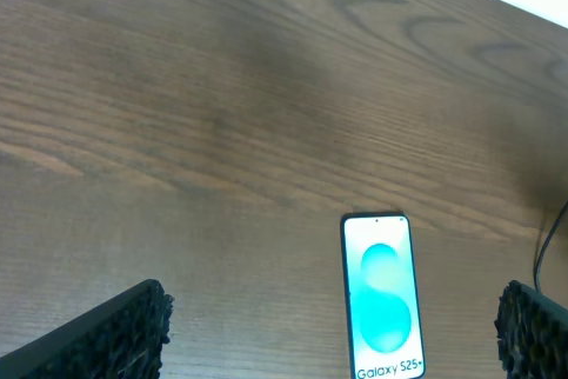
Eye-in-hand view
[request] What lateral offset separates the phone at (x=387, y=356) from the gripper's fingertips?
A: 4.8 cm to the left
B: 4.8 cm to the right
[reply] B
[request] how far do I still have to push forward to be even with the phone
A: 69.3 cm
B: 17.3 cm
C: 8.7 cm
D: 34.7 cm
[reply] B
